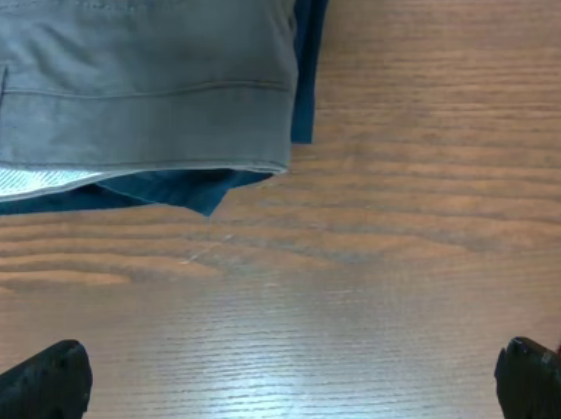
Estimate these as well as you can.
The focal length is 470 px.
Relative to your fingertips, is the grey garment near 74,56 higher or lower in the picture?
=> Higher.
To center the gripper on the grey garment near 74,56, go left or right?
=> Left.
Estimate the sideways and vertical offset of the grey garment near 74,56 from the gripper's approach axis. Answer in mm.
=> 101 mm left and 38 mm up.
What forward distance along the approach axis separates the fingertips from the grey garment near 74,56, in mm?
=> 149 mm.
